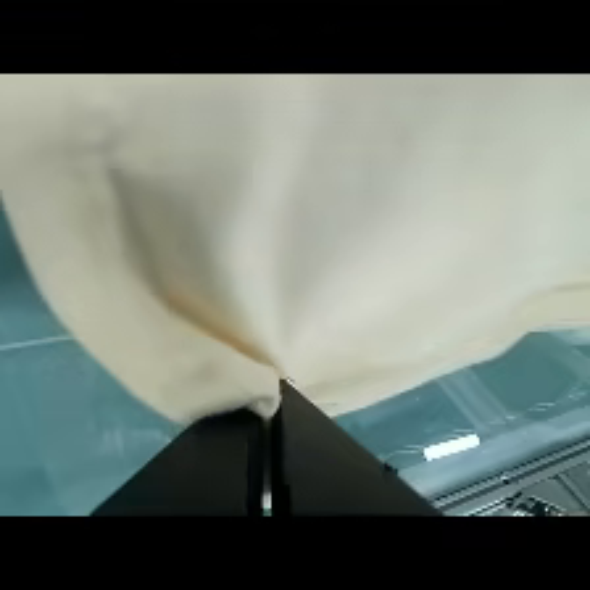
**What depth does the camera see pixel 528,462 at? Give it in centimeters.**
Judging by eye, pixel 528,462 is 43.6 centimeters from the camera.

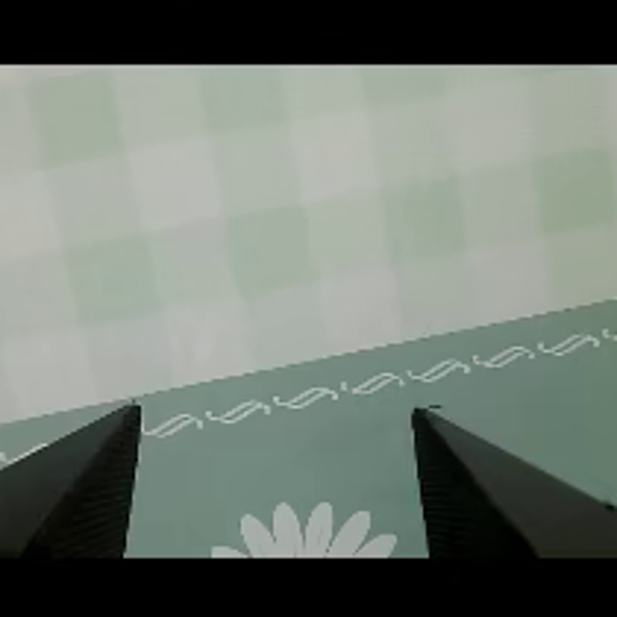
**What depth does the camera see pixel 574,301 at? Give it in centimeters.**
Judging by eye, pixel 574,301 is 37.3 centimeters from the camera.

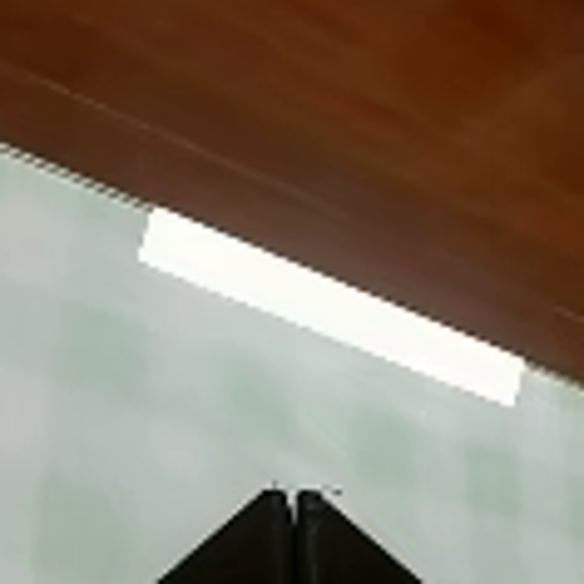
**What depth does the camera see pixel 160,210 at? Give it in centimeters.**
Judging by eye, pixel 160,210 is 55.5 centimeters from the camera.

